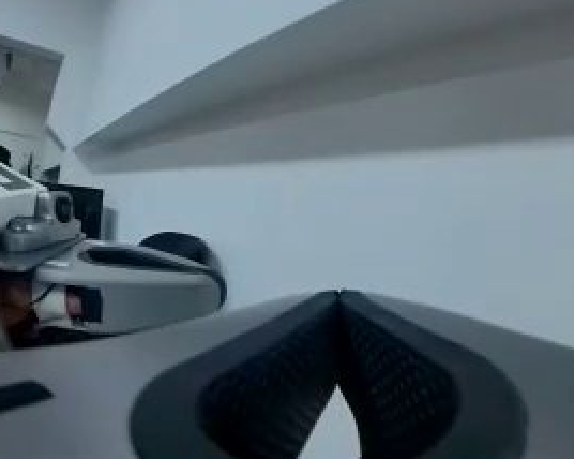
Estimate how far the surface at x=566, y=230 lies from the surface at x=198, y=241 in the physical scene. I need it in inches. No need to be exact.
about 28 inches
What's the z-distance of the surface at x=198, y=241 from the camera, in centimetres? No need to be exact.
about 78 centimetres
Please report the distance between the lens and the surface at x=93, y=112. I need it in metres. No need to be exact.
about 1.49 metres
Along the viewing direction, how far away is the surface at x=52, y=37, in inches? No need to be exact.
about 80 inches
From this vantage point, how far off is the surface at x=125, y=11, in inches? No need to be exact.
about 51 inches
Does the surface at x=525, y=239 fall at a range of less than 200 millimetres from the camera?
nope
